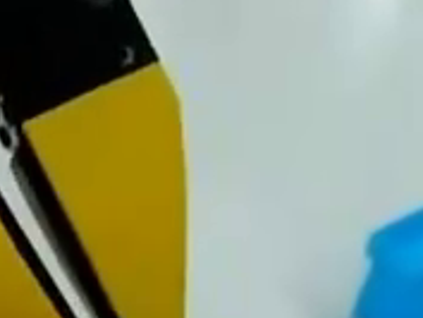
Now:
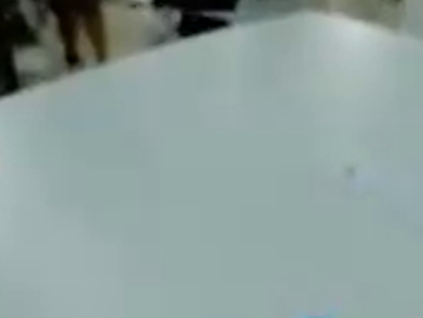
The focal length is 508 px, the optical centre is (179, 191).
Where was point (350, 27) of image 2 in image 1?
out of view
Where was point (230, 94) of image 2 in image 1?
[401, 2]
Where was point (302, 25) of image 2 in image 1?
out of view
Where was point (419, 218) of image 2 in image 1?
out of view
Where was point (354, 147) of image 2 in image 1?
out of view
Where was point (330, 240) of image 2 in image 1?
out of view
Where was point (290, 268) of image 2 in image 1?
out of view
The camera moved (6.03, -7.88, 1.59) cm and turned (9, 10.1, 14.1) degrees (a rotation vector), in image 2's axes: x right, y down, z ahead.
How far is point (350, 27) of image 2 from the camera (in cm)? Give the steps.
Same point in image 1: out of view, so can't triangulate
Estimated depth ≈ 95.4 cm
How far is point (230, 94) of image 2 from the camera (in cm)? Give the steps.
Same point in image 1: (401, 2)
Lens distortion: too large to triangulate
Estimated depth ≈ 67.3 cm
